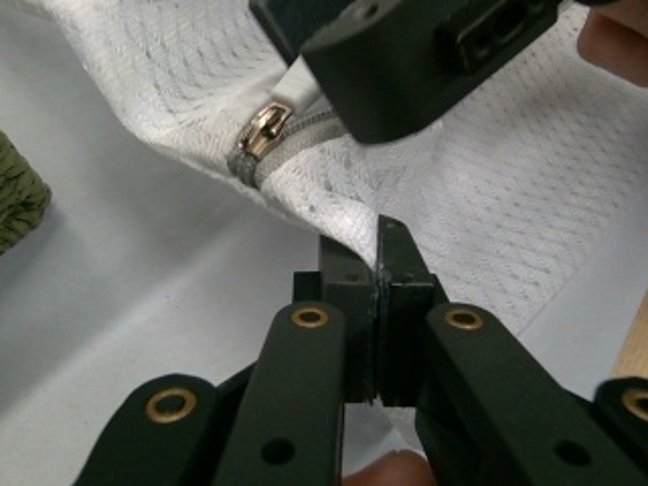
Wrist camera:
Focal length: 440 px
**Guess how far the spot at pixel (x=442, y=177) is from the lens. [centimetres] Tell me briefly.**
15.5cm from the camera.

**the depth at the spot at pixel (x=201, y=310), in centimetres? Tell me briefly.**
Roughly 12.2cm.

**Say the depth of the spot at pixel (x=51, y=94). [centimetres] Answer in a sentence.**
It's roughly 14.4cm from the lens.

**depth of the spot at pixel (x=535, y=306)
[centimetres] Answer in a sentence.**
That's 14.0cm.

**What's the camera depth reading for the spot at pixel (x=63, y=124), in centimetres? Tell me briefly.**
Approximately 14.0cm.

**Please tell me the depth of the spot at pixel (x=237, y=264) as seen from the camera. [centimetres] Tell me briefly.**
About 13.0cm from the camera.

